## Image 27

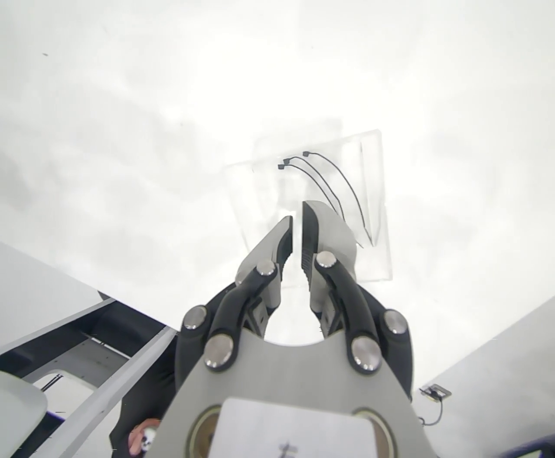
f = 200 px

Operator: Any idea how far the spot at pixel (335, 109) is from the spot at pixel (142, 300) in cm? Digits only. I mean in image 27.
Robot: 29.1
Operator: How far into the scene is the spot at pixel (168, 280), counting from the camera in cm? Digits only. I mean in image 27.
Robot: 21.4
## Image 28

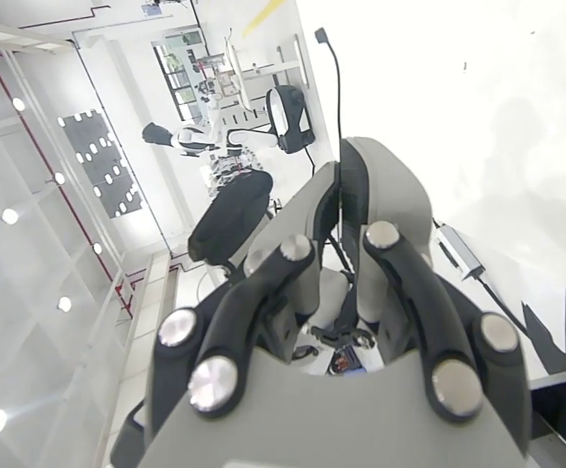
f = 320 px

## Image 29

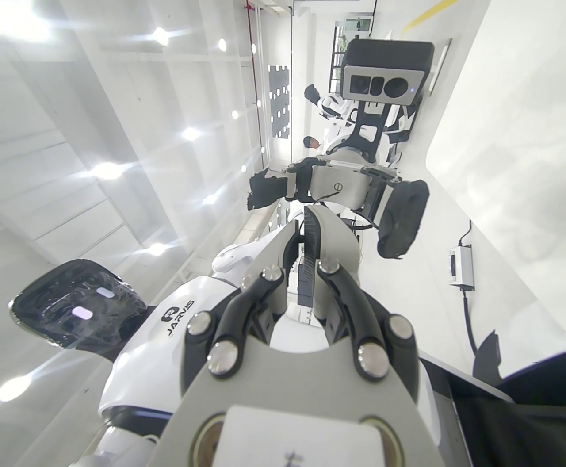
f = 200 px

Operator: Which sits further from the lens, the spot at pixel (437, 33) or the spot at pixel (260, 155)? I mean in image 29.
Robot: spot at pixel (260, 155)
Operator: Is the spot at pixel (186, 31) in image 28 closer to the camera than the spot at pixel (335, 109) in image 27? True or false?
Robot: false
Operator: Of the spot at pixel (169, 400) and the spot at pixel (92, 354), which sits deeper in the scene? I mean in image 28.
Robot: spot at pixel (92, 354)
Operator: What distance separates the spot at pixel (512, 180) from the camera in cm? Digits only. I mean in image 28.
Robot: 27.4
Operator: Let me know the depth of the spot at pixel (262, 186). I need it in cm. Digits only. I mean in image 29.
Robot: 16.3
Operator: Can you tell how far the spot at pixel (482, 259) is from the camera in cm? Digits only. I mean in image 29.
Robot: 117.1
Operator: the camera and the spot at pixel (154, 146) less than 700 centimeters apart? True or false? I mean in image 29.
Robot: true
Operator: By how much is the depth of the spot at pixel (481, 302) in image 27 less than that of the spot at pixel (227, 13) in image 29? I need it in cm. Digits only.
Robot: 502.9
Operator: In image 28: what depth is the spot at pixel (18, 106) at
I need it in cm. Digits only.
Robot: 620.3
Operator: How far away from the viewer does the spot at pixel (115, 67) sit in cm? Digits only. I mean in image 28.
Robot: 598.7
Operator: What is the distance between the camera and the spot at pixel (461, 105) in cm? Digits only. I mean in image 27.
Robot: 12.2
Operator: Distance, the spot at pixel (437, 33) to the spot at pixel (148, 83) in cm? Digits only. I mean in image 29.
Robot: 496.5
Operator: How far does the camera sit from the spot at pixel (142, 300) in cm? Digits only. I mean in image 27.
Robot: 23.1
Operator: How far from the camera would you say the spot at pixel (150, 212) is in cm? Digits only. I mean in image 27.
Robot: 18.6
